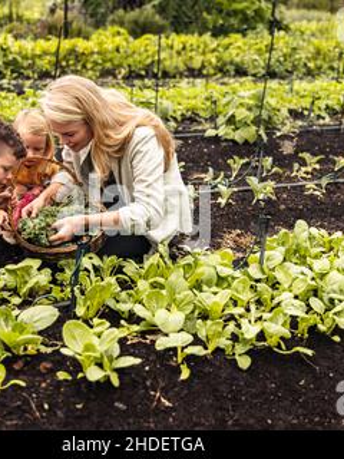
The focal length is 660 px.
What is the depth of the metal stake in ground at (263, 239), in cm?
285.9
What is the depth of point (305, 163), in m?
5.090
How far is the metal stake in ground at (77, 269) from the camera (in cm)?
265.0
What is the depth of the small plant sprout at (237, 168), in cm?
467.8
